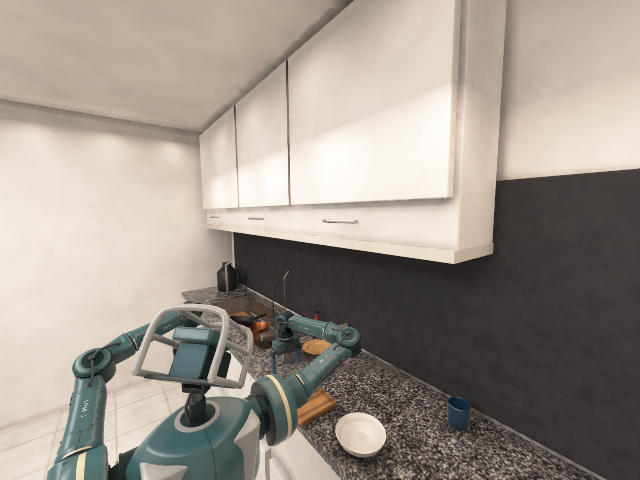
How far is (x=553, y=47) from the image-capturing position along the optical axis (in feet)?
2.750

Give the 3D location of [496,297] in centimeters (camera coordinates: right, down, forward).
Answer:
(66.3, 21.6, 100.1)

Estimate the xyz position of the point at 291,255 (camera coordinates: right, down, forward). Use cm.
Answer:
(-22.8, 12.4, 213.3)

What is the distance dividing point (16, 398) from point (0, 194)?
1.672m

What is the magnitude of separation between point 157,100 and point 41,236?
59.13 inches

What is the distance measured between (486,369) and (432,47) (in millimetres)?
1156

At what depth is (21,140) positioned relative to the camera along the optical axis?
2.115m

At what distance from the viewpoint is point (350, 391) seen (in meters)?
1.227

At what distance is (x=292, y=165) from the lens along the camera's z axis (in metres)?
1.440

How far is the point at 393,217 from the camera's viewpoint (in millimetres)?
998

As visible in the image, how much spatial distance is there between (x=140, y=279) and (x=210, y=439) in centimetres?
261.8

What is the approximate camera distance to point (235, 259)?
10.247 ft

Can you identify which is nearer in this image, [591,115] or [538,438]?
[591,115]

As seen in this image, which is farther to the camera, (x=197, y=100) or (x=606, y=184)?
(x=197, y=100)

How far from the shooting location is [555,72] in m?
0.839

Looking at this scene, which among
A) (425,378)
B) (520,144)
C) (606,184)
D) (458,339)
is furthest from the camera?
(425,378)

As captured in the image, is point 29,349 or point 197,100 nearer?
point 197,100

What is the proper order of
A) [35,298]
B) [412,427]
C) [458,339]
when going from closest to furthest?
[412,427] < [458,339] < [35,298]

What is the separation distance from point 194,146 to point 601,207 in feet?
10.402

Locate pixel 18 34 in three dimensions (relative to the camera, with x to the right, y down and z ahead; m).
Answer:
(-1.480, -1.009, 1.309)

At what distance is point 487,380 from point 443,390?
0.219 meters

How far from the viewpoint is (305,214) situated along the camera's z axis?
144.6cm

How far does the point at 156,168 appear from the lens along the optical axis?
268.9 centimetres
